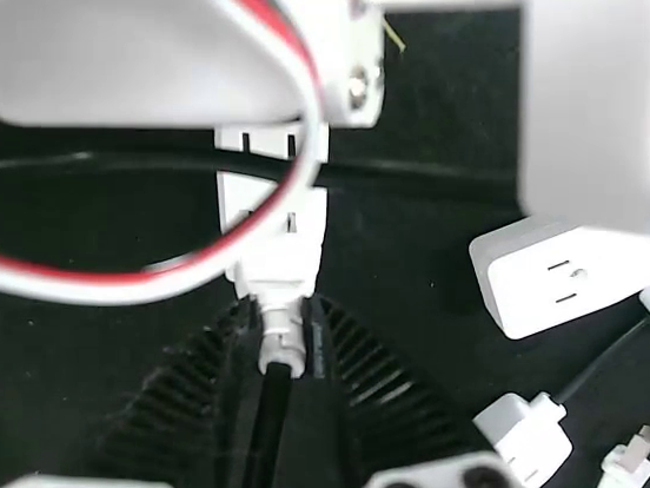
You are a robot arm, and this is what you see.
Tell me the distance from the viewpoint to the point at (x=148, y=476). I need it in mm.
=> 79 mm
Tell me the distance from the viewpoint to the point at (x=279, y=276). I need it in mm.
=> 130 mm
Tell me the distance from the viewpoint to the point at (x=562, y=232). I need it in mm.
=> 152 mm
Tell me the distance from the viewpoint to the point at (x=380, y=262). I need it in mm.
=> 175 mm
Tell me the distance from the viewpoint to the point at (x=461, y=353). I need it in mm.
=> 193 mm
